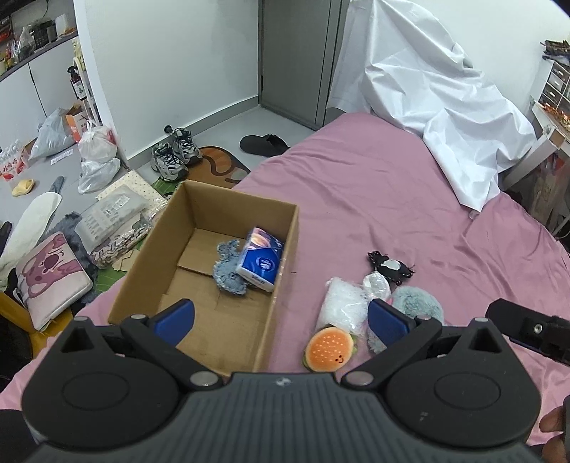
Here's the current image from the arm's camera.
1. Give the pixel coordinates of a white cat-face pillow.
can't see any white cat-face pillow
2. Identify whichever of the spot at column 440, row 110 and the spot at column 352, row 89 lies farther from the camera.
the spot at column 352, row 89
